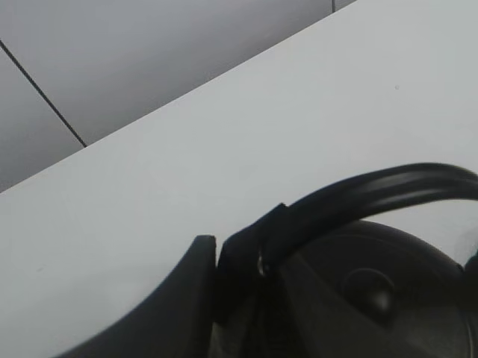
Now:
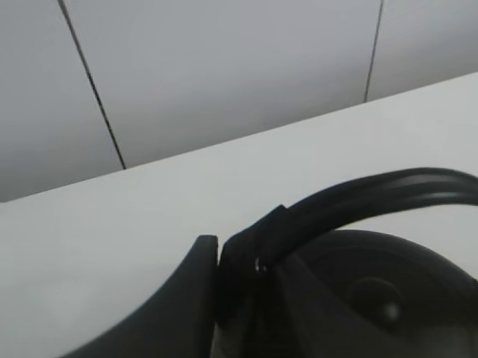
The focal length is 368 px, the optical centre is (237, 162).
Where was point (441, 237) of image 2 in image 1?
[433, 144]
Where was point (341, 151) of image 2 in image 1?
[311, 73]
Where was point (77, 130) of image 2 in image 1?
[17, 118]
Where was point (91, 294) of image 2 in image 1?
[67, 292]
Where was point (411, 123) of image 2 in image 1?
[385, 22]
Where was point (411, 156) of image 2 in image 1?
[390, 60]
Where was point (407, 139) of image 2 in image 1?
[382, 41]
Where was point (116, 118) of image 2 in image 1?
[56, 96]
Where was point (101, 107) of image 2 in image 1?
[34, 86]
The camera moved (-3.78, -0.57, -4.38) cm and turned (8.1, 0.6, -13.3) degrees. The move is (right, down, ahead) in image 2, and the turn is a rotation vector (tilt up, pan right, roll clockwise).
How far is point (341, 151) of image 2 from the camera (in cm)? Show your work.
Same point in image 1: (311, 73)
Lens distortion: small
With the camera's turn undone = (311, 73) rotated by (-8.1, -0.6, 13.3) degrees = (318, 145)
Parallax in x = 318 - 341 = -23 px
Pixels from centre = 318 - 237 = 81 px
Depth = (focal length × move right - pixels from centre × move ahead) / parallax = (368 × (-3.78) - 81 × (-4.38)) / (-23) = (-1391.04 - (-354.78)) / (-23) = -1036.26 / (-23) = 45.1 cm
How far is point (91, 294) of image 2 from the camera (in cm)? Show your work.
Same point in image 1: (67, 292)
Lens distortion: small
With the camera's turn undone = (67, 292) rotated by (-8.1, -0.6, 13.3) degrees = (20, 307)
Parallax in x = 20 - 91 = -71 px
Pixels from centre = 20 - 237 = -217 px
Depth = (focal length × move right - pixels from centre × move ahead) / parallax = (368 × (-3.78) - (-217) × (-4.38)) / (-71) = (-1391.04 - 950.46) / (-71) = -2341.5 / (-71) = 33.0 cm
